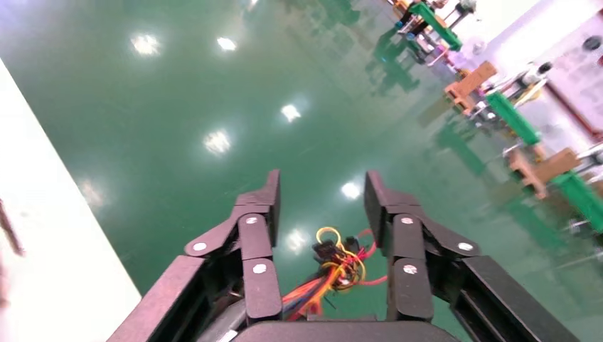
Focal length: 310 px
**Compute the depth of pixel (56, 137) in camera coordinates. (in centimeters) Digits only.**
119.0

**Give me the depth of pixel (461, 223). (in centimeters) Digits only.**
285.2

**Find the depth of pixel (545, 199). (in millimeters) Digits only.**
5227

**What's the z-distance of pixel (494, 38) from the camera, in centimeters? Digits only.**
511.0

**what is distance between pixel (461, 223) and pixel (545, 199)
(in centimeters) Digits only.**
356.7

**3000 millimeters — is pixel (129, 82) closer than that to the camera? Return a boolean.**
true

